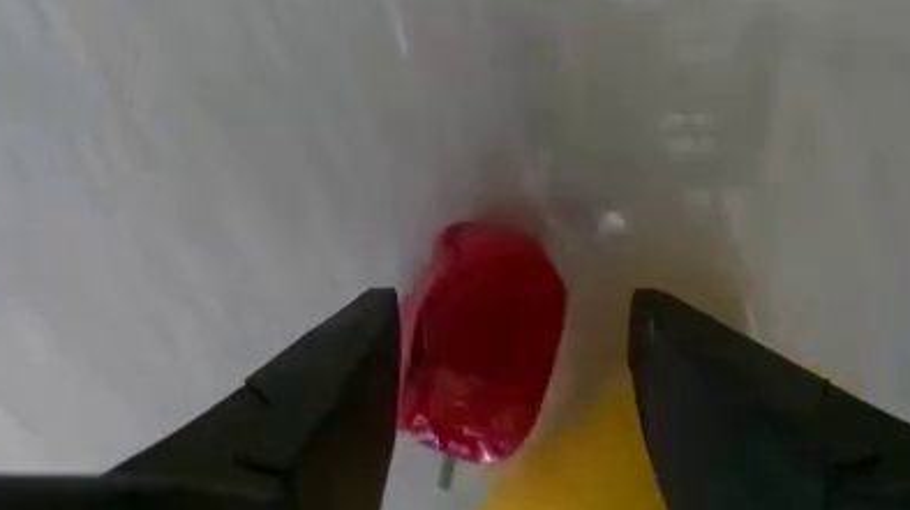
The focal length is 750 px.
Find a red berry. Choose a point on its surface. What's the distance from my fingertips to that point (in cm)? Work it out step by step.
Where the fingertips would meet: at (524, 328), depth ≈ 11.0 cm
Red berry: at (481, 338), depth ≈ 11.1 cm
Forward = object depth - fingertip depth = 11.1 - 11.0 = 0.1 cm
Right of the fingertips ≈ -0.6 cm
Down from the fingertips ≈ 0.2 cm
Straight-line distance = sqrt(forward^2 + right^2 + down^2) = sqrt(0.1^2 + (-0.6)^2 + 0.2^2) = 0.6 cm
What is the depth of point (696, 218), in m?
0.131
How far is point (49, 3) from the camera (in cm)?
11.6
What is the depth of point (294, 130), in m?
0.124
